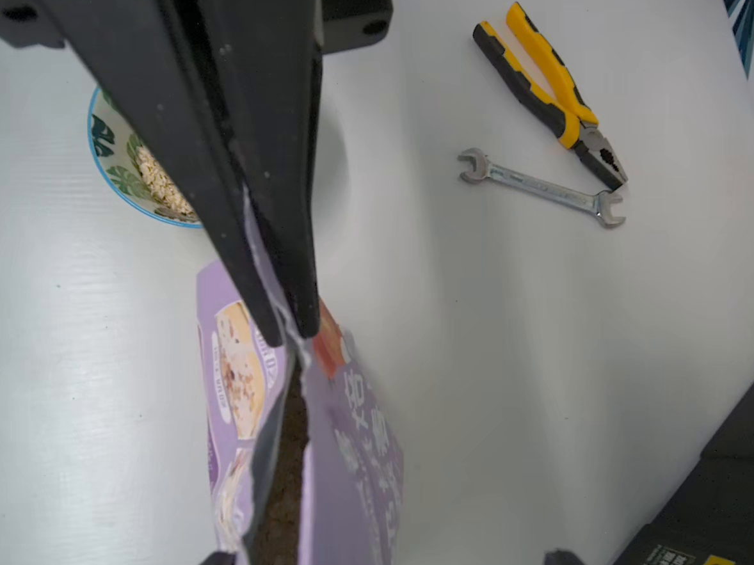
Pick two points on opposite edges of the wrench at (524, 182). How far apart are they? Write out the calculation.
Physical size ≈ 12.9 cm
Opposite edges: (468, 165), (612, 210)
Size in the image = √((612 − 468)² + (210 − 165)²) = 151 px
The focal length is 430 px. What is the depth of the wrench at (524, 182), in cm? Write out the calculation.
Distance from the camera = focal length × physical size ÷ size in the image = 430 × 12.9 ÷ 151 = 36.7 cm
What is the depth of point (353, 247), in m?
0.323
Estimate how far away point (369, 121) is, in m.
0.344
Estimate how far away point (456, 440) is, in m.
0.312
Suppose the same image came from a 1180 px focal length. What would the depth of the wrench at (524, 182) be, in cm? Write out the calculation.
Distance from the camera = focal length × physical size ÷ size in the image = 1180 × 12.9 ÷ 151 = 100.8 cm
